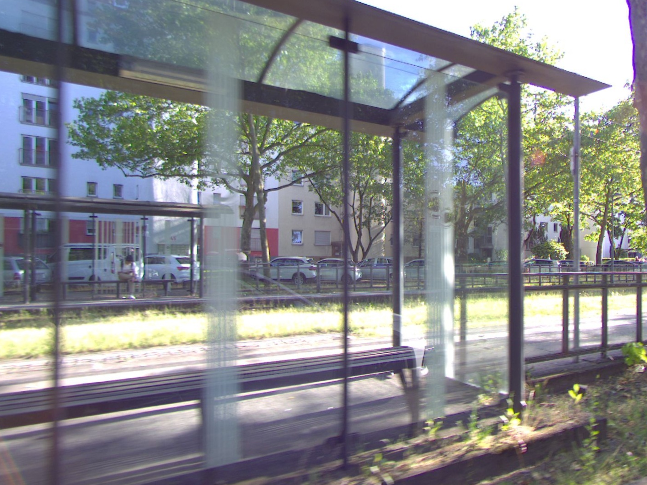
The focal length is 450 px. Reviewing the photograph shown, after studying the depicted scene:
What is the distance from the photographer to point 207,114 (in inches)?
85.3

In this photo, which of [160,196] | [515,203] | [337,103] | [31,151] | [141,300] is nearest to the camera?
[31,151]

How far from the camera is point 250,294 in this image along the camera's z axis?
12855 millimetres

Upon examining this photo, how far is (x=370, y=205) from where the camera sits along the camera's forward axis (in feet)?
118

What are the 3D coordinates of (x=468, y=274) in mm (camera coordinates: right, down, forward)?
(1299, 270, 3934)

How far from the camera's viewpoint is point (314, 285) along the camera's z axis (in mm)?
15228

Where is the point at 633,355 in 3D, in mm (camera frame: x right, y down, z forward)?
(3442, 1204, 4720)

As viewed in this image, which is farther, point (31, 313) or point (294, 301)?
point (294, 301)

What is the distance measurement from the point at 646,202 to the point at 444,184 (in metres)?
2.94

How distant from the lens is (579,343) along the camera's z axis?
537 cm

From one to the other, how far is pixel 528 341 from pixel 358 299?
784 centimetres

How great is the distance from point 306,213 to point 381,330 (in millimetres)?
36664

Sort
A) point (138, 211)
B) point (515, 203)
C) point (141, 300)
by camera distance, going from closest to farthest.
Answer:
1. point (515, 203)
2. point (141, 300)
3. point (138, 211)

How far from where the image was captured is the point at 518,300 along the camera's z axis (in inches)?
116

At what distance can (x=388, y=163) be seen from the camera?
14.0 ft

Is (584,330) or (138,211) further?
(138,211)

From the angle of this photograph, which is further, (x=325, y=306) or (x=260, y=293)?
(x=260, y=293)

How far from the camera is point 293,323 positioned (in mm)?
8985

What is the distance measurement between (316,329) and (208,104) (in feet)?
22.6

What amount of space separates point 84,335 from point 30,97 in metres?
6.61

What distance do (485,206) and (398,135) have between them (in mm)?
27591

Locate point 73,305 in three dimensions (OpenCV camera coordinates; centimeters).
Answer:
(-543, 133, 1025)

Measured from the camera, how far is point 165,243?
33.2 meters
